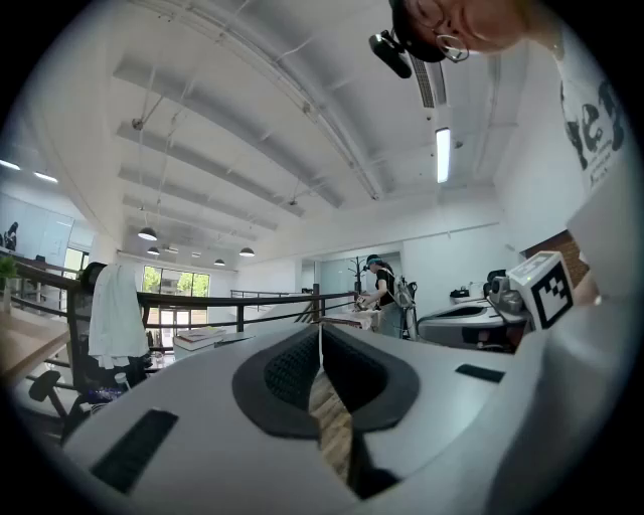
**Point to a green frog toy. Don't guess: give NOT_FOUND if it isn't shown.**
NOT_FOUND

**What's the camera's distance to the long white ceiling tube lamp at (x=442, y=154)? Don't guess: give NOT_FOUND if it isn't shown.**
1.78m.

